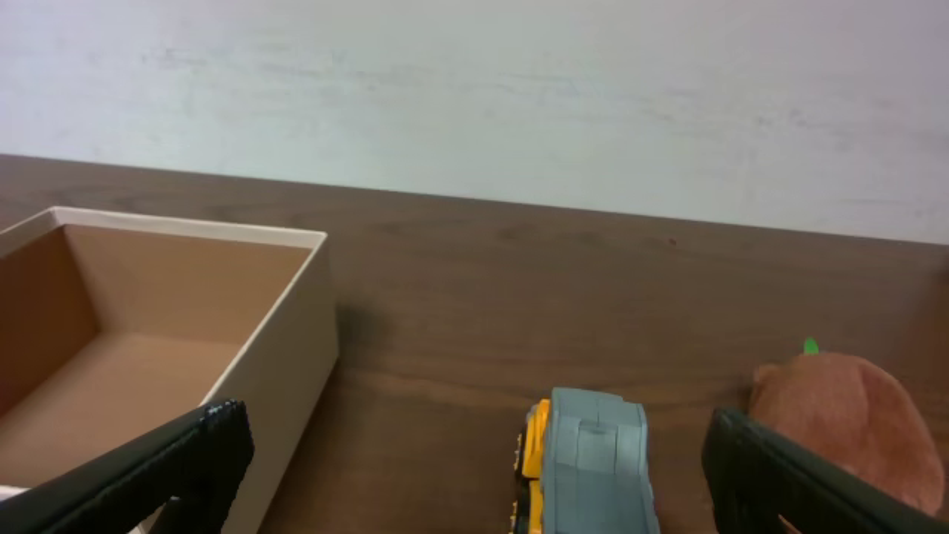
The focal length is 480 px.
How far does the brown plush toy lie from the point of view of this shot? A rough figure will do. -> 9 inches
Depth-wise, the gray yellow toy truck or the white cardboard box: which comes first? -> the gray yellow toy truck
